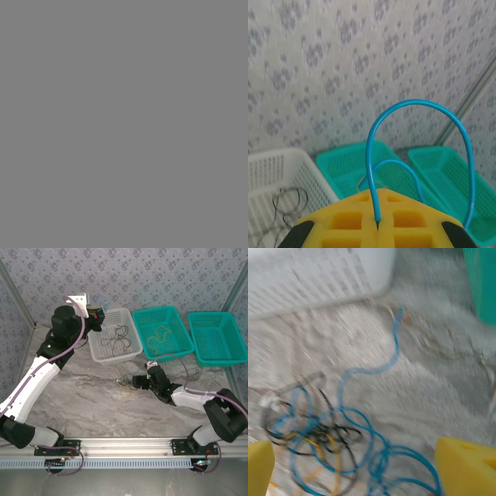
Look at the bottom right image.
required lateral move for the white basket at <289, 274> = left
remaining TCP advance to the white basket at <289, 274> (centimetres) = 11.2
